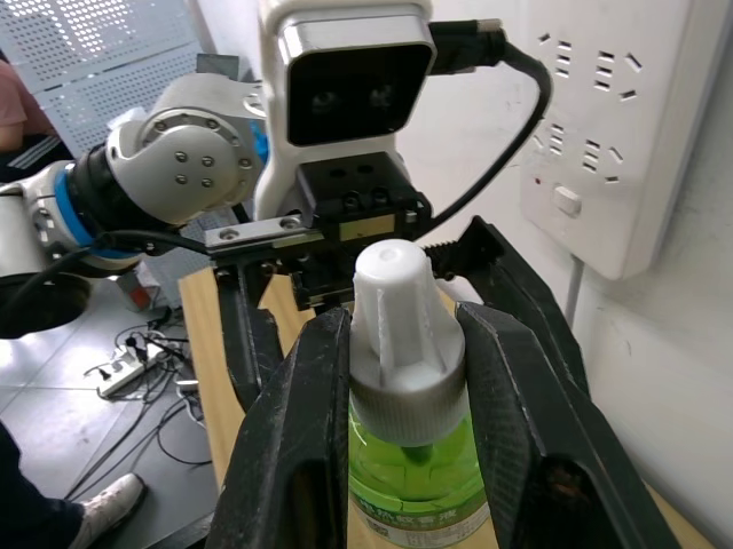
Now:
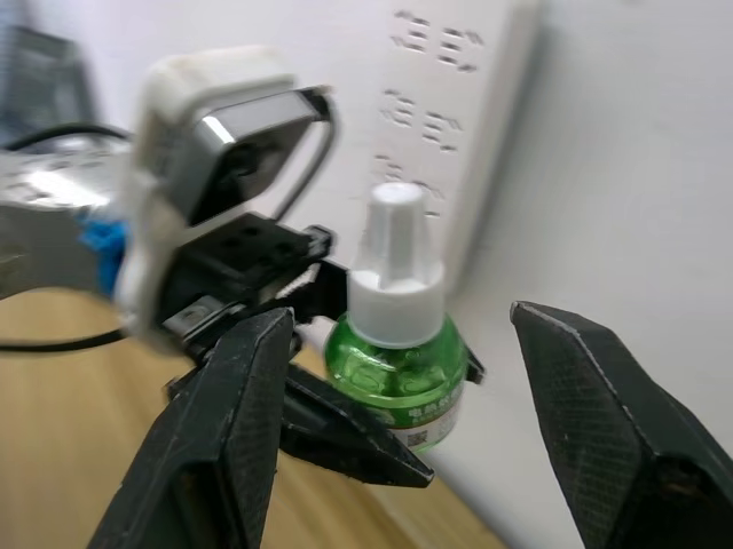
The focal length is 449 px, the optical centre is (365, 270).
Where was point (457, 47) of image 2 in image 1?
out of view
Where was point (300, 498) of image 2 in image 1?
hidden
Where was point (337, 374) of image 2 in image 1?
moved
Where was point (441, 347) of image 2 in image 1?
moved
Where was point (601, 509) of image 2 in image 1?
on the gripper
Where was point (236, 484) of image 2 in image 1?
on the gripper
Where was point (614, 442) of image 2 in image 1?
on the gripper
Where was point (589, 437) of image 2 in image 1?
on the gripper
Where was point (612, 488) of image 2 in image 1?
on the gripper
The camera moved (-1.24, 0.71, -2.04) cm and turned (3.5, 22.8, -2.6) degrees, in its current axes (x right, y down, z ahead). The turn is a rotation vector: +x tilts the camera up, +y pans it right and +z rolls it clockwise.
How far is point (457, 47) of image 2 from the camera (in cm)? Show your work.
Match in image 1: out of view, so can't triangulate
Estimated depth ≈ 22.3 cm
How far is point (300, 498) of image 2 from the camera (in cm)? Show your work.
Match in image 1: hidden, so can't triangulate
Estimated depth ≈ 36.7 cm
